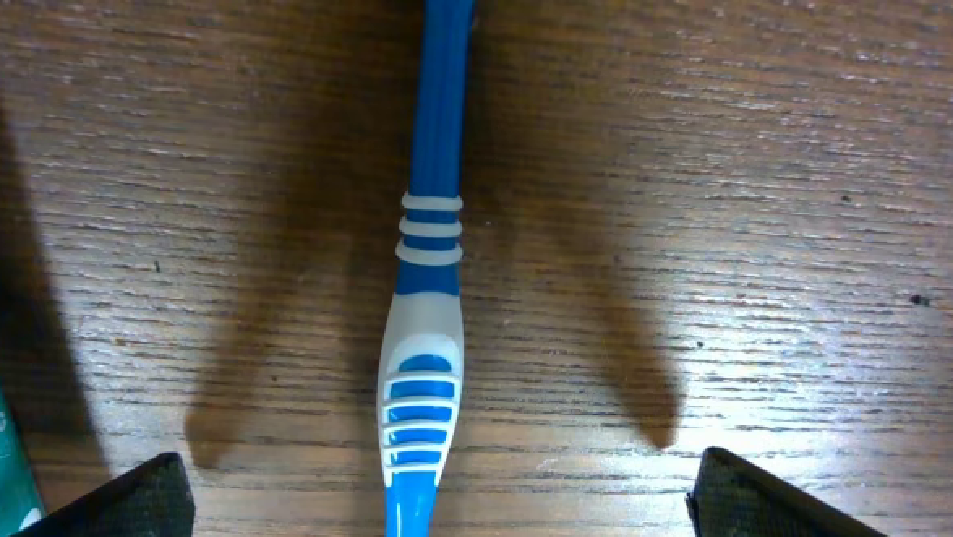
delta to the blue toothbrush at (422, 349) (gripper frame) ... 0.3 cm to the left, then 3.2 cm up, then 0.7 cm back
